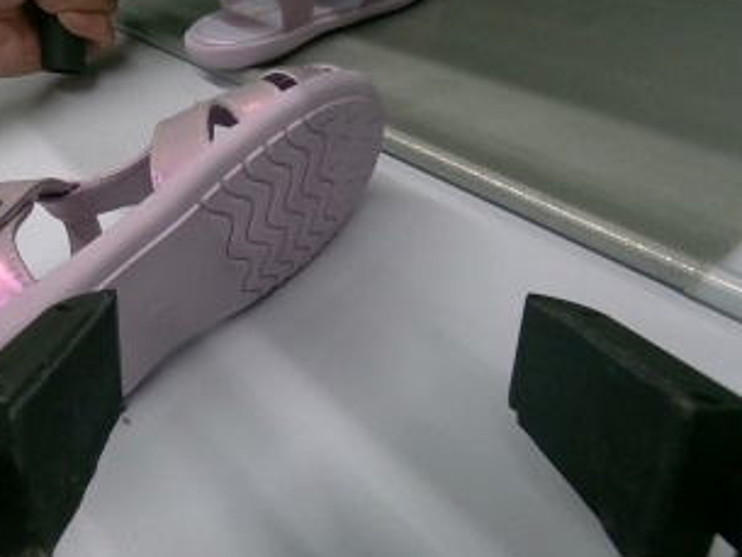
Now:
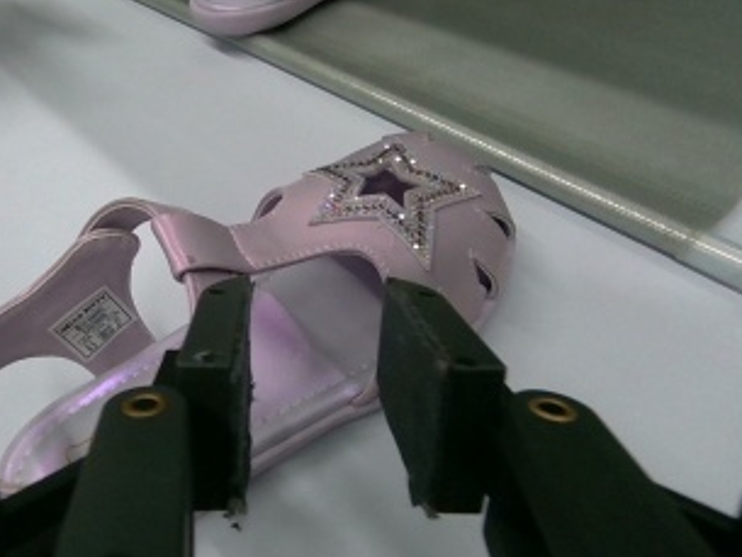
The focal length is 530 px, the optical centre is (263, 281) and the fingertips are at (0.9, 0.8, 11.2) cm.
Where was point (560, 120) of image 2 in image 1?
[559, 151]
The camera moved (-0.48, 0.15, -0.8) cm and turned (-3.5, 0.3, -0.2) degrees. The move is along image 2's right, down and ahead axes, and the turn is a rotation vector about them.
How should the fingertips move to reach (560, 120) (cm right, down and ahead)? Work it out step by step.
In image 1: (559, 151)
Lens distortion: small
With the camera's turn undone = (559, 151) rotated by (3.5, -0.3, 0.2) degrees = (561, 118)
Shift in y = 118 - 120 = -2 px, too small to triangulate
Depth by eye ≈ 21.4 cm
Right of the camera = (x - centre x) · depth / focal length = (560 - 263) · 21.4 / 530 = 12.0 cm
Down from the camera = (y - centre y) · depth / focal length = (120 - 281) · 21.4 / 530 = -6.5 cm
Offset = (right, down, depth) - fingertips = (12.0, -6.5, 21.4) - (0.9, 0.8, 11.2) = (11.1, -7.3, 10.2) cm
Between the fingers? no
